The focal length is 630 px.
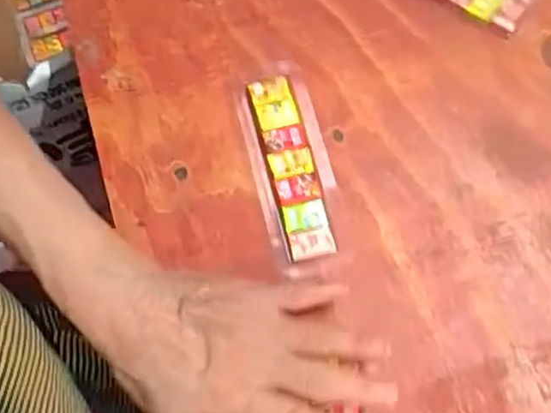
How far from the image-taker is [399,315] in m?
0.368

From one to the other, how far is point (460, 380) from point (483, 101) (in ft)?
0.585

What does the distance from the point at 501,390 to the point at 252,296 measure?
14.9 cm

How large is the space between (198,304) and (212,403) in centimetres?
4.9

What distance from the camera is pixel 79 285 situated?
324 mm

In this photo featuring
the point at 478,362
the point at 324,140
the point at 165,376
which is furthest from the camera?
the point at 324,140

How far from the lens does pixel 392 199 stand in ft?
1.283

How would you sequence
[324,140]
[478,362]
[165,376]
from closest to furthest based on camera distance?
1. [165,376]
2. [478,362]
3. [324,140]

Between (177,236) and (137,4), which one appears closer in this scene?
(177,236)

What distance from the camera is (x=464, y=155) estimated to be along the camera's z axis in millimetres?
398

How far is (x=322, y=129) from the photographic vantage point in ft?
1.315

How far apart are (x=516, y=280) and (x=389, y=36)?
0.180 metres

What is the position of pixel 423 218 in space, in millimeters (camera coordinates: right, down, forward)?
(91, 7, 386)

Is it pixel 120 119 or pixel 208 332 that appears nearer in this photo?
pixel 208 332

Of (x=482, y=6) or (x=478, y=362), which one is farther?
(x=482, y=6)

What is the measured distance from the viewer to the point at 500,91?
1.351 feet

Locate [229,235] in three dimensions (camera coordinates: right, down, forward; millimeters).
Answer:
(-28, 17, 387)

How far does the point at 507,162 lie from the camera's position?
39.6cm

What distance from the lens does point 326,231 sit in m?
0.374

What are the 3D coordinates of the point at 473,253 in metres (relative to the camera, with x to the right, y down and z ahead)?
(0.118, 0.028, 0.376)

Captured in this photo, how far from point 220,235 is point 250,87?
9.7 cm

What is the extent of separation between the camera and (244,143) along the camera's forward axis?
15.72 inches

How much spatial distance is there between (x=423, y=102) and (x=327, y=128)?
0.224 feet
